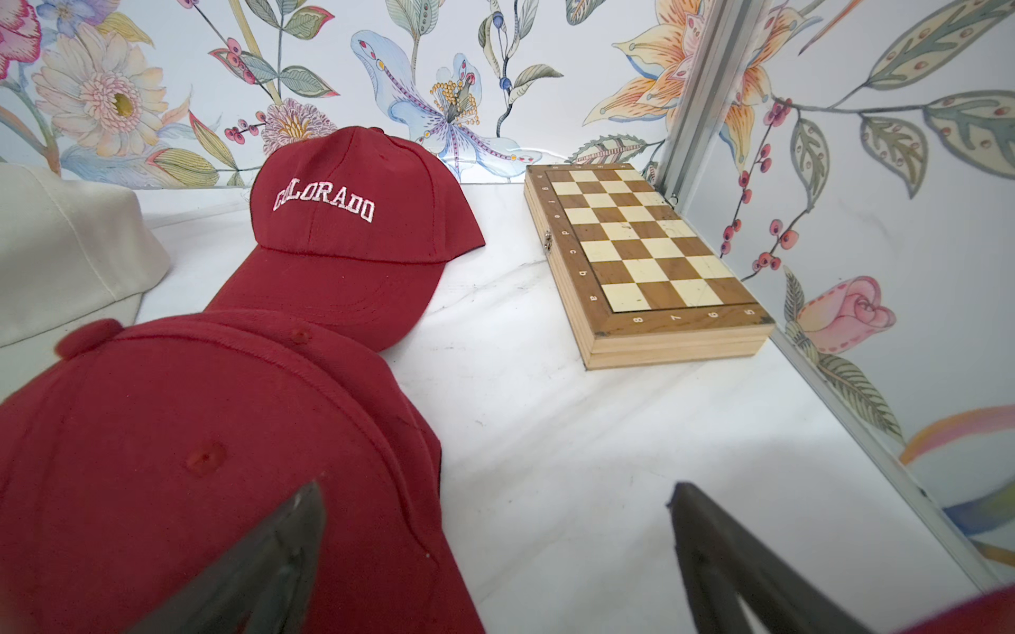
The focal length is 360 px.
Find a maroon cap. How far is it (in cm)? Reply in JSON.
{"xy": [361, 214], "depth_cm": 25.6}
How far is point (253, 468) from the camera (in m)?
0.099
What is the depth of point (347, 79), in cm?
39.8
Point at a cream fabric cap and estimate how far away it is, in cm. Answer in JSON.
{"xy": [82, 256], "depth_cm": 23.2}
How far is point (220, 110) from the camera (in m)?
0.399
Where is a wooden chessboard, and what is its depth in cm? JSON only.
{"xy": [657, 305], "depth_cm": 23.6}
